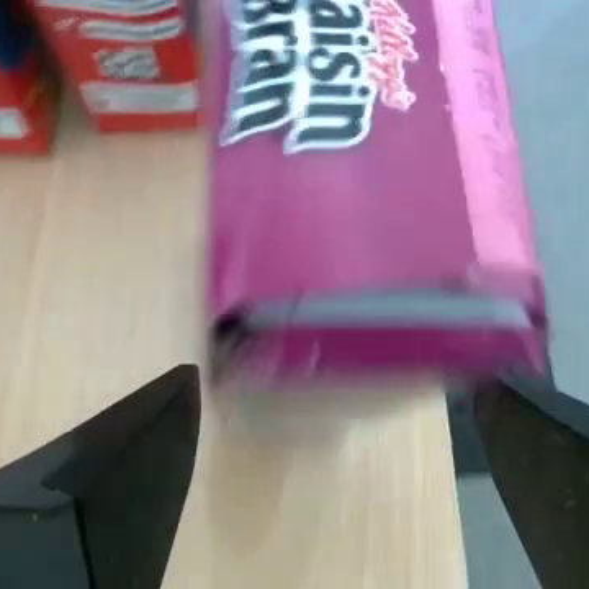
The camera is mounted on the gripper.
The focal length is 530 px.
How far is the box at (x=373, y=156) from where the fingertips are? Measure in cm. 6.0cm
